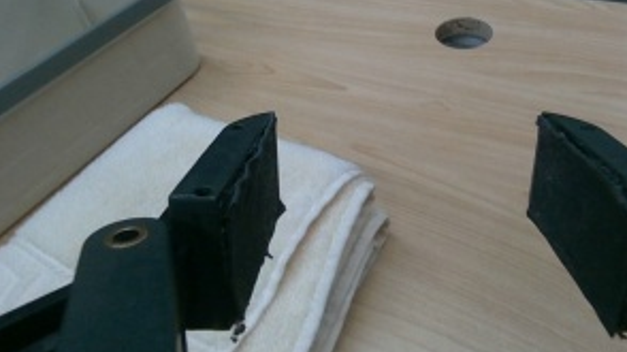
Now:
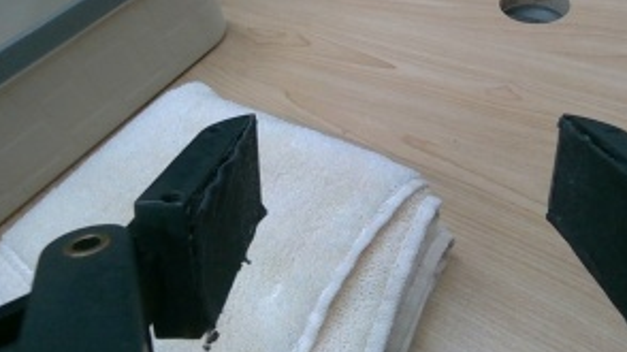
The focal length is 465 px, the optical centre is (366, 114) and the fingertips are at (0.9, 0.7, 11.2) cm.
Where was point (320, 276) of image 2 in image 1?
[279, 244]
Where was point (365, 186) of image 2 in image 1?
[314, 176]
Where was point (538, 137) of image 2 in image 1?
[462, 140]
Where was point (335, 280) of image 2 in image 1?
[291, 245]
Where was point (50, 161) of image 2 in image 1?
[49, 178]
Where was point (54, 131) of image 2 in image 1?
[53, 151]
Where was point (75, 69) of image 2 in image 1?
[71, 97]
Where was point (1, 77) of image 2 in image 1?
[10, 104]
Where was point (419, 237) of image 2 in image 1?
[355, 212]
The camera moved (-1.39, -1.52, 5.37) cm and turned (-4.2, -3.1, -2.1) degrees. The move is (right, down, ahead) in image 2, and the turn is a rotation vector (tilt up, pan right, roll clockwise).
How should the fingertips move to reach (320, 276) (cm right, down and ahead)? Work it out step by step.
In image 1: (279, 244)
Lens distortion: small
Corrected for the turn = (279, 244) rotated by (4.2, 3.1, 2.1) degrees = (302, 204)
Disparity in y = 204 - 276 = -72 px
Pixels from centre = 204 - 114 = 90 px
Depth = (focal length * move down - pixels from centre * move ahead) / disparity = (465 * (-1.52) - 90 * 5.37) / (-72) = (-706.8 - 483.3) / (-72) = -1190.1 / (-72) = 16.5 cm
Right of the camera = (x - centre x) * depth / focal length = (320 - 366) * 16.5 / 465 = -1.6 cm
Down from the camera = (y - centre y) * depth / focal length = (276 - 114) * 16.5 / 465 = 5.7 cm
Offset = (right, down, depth) - fingertips = (-1.6, 5.7, 16.5) - (0.9, 0.7, 11.2) = (-2.5, 5.0, 5.3) cm
Between the fingers? no
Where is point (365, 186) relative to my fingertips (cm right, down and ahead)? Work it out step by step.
In image 1: (314, 176)
Lens distortion: small
Corrected for the turn = (314, 176) rotated by (4.2, 3.1, 2.1) degrees = (338, 140)
Disparity in y = 140 - 186 = -46 px
Pixels from centre = 140 - 114 = 26 px
Depth = (focal length * move down - pixels from centre * move ahead) / disparity = (465 * (-1.52) - 26 * 5.37) / (-46) = (-706.8 - 139.62) / (-46) = -846.42 / (-46) = 18.4 cm
Right of the camera = (x - centre x) * depth / focal length = (365 - 366) * 18.4 / 465 = 0.0 cm
Down from the camera = (y - centre y) * depth / focal length = (186 - 114) * 18.4 / 465 = 2.8 cm
Offset = (right, down, depth) - fingertips = (0.0, 2.8, 18.4) - (0.9, 0.7, 11.2) = (-0.9, 2.1, 7.2) cm
Between the fingers? no
